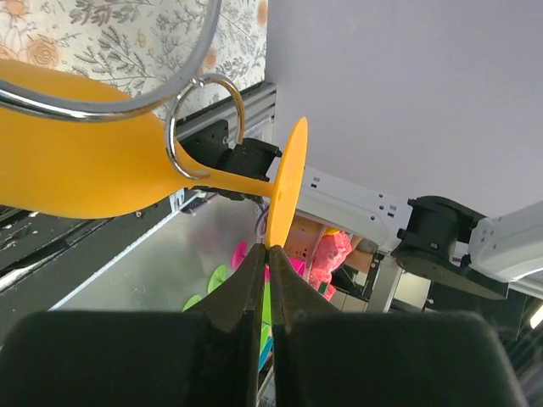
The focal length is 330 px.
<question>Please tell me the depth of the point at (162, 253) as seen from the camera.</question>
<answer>0.549 m</answer>
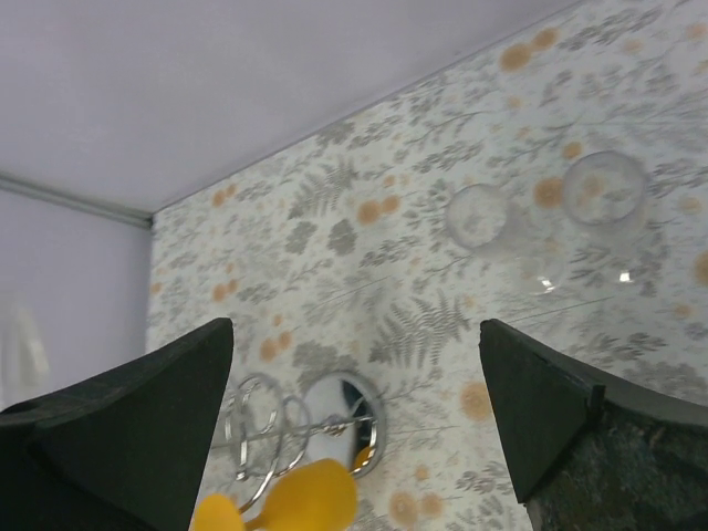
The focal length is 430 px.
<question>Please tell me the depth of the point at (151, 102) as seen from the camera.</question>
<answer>0.675 m</answer>
